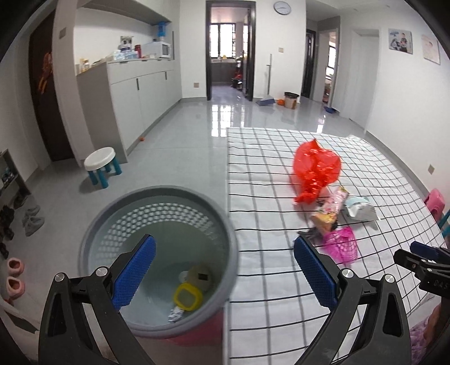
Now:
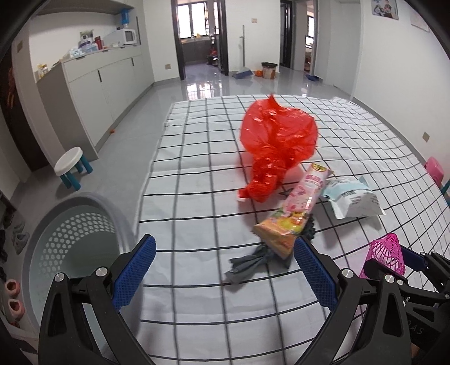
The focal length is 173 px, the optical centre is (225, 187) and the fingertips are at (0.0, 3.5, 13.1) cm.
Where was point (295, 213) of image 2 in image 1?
[330, 212]
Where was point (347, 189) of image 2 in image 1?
[356, 201]
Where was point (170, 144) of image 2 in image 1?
[237, 161]
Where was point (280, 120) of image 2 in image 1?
[320, 156]
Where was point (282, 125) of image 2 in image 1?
[321, 160]
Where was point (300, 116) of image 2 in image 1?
[332, 156]
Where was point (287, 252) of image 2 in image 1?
[327, 233]
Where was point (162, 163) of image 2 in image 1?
[236, 175]
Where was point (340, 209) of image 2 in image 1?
[352, 212]
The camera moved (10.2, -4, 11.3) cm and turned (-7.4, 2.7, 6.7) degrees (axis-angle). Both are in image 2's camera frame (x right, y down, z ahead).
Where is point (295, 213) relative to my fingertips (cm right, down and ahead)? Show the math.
Same point in image 1: (330, 212)
Lens distortion: noticeable, but triangulation still works here
With the camera's turn undone = (330, 212) rotated by (7.4, -2.7, -6.7) degrees = (319, 178)
Disparity in y = 178 − 213 = -35 px
Pixels from centre = 178 − 187 = -9 px
Depth = (focal length × move down − pixels from centre × move ahead) / disparity = (173 × (-4) − (-9) × 11.3) / (-35) = (-692 − (-101.7)) / (-35) = -590.3 / (-35) = 16.9 cm
Right of the camera ≈ 7.4 cm
Down from the camera ≈ 2.7 cm
Offset = (right, down, depth) − fingertips = (7.4, 2.7, 16.9) − (0.0, 3.5, 13.1) = (7.4, -0.8, 3.8) cm
Between the fingers? no
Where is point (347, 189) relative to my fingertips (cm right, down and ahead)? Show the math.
Same point in image 1: (356, 201)
Lens distortion: noticeable, but triangulation still works here
With the camera's turn undone = (356, 201) rotated by (7.4, -2.7, -6.7) degrees = (343, 164)
Disparity in y = 164 − 189 = -25 px
Pixels from centre = 164 − 187 = -23 px
Depth = (focal length × move down − pixels from centre × move ahead) / disparity = (173 × (-4) − (-23) × 11.3) / (-25) = (-692 − (-259.9)) / (-25) = -432.1 / (-25) = 17.3 cm
Right of the camera ≈ 15.0 cm
Down from the camera ≈ 0.2 cm
Offset = (right, down, depth) − fingertips = (15.0, 0.2, 17.3) − (0.0, 3.5, 13.1) = (15.0, -3.3, 4.2) cm
Between the fingers? no
